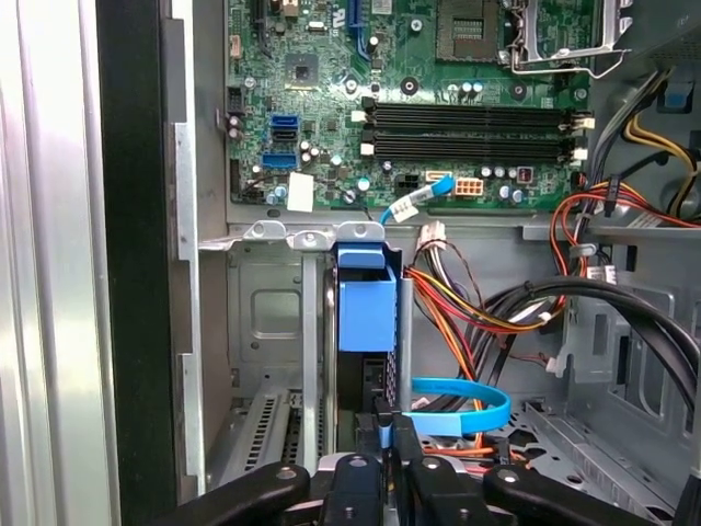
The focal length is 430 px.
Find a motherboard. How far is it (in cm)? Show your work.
Position in the image: (376, 98)
Edge pixels: (227, 105), (586, 105)
Size in pixels = 586 - 227 = 359 px
True size: about 24.4 cm
Distance = focal length * true size / size in pixels = 430 * 24.4 / 359 = 29.2 cm
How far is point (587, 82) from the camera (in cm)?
29.6
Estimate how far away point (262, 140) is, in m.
0.288
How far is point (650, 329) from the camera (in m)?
0.220
